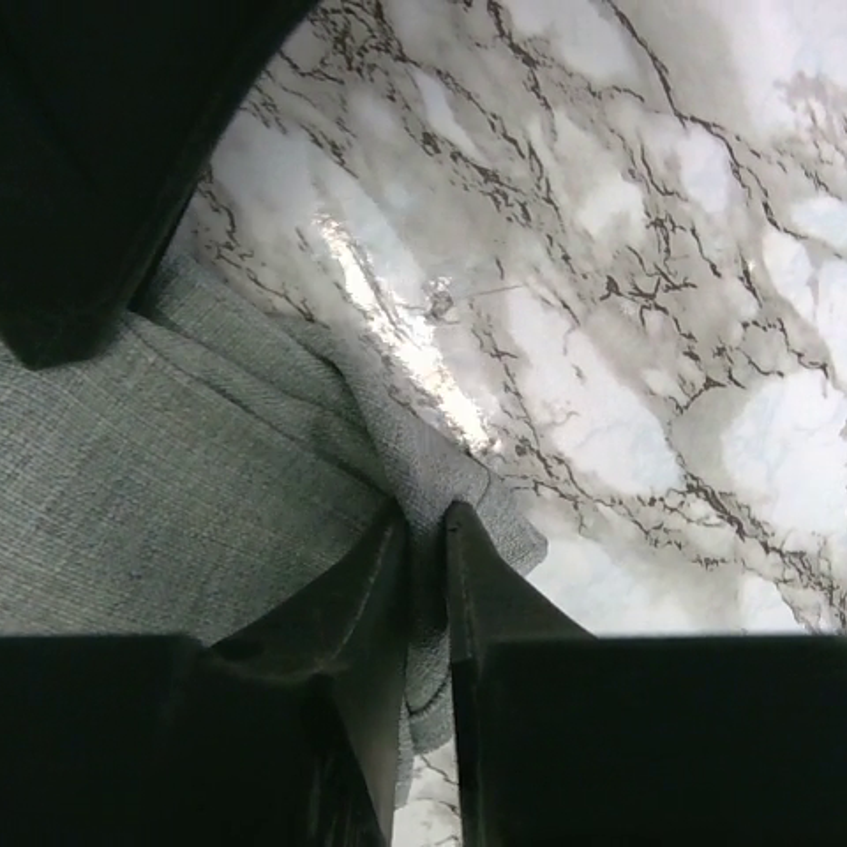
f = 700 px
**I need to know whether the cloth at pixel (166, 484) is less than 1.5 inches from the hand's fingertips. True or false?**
false

